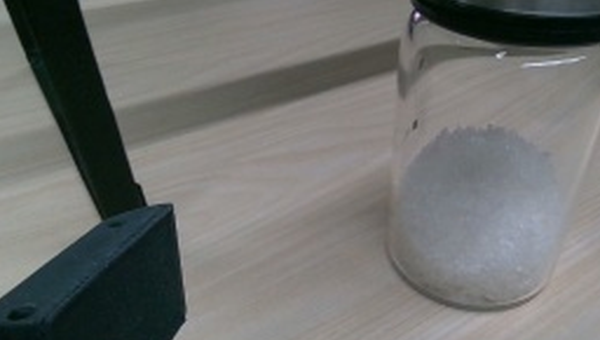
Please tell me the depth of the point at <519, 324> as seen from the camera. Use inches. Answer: Roughly 6.1 inches
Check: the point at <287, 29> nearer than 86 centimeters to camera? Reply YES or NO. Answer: YES
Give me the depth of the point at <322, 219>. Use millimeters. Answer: Roughly 203 millimeters
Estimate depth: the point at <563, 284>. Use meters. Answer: Roughly 0.168 meters
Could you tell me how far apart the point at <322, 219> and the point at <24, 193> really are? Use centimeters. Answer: Roughly 13.0 centimeters
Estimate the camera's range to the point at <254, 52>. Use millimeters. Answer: Roughly 341 millimeters
